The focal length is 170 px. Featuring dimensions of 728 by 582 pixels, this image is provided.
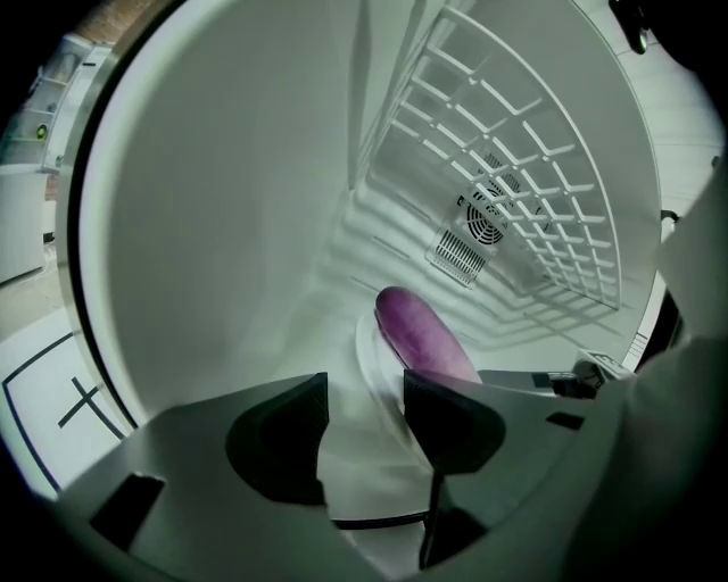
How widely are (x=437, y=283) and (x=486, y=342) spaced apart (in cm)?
17.7

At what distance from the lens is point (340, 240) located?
0.692 feet

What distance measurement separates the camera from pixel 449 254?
0.229 meters

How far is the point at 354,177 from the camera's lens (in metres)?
0.181

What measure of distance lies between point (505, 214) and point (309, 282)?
0.861ft

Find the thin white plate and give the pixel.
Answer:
(363, 347)

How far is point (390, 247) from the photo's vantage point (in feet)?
0.720

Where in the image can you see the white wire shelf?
(536, 171)

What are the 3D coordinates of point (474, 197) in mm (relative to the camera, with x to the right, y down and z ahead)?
(137, -118, 176)

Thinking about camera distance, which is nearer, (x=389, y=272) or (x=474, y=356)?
(x=389, y=272)

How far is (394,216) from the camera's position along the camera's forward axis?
0.206 m

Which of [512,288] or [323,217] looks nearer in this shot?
[323,217]

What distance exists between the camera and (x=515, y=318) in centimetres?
26.1

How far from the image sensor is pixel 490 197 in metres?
0.153

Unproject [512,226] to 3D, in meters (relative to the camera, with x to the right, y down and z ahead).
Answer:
(0.191, -0.084, 0.174)

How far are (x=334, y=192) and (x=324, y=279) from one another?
4.35 inches

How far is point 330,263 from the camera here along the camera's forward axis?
22.0cm

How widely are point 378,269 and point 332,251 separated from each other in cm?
6.4

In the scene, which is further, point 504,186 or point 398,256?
point 398,256
